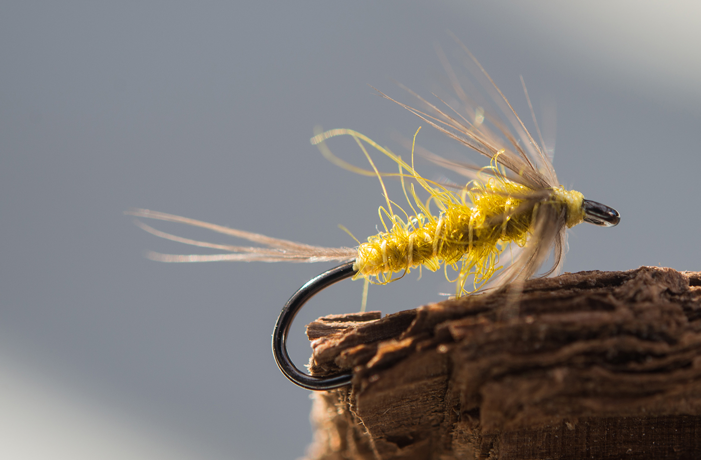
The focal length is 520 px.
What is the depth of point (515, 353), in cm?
1.7
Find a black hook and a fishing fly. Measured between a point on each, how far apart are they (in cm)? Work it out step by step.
Black hook: at (288, 322), depth ≈ 2.4 cm
Fishing fly: at (430, 220), depth ≈ 2.2 cm
Offset in the image plane ≈ 0.8 cm
Depth offset = 2.4 - 2.2 = 0.2 cm
Total distance = √(offset in the image plane² + depth offset²) = √(0.8² + 0.2²) = 0.8 cm
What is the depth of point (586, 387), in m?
0.016
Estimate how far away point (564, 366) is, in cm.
1.6
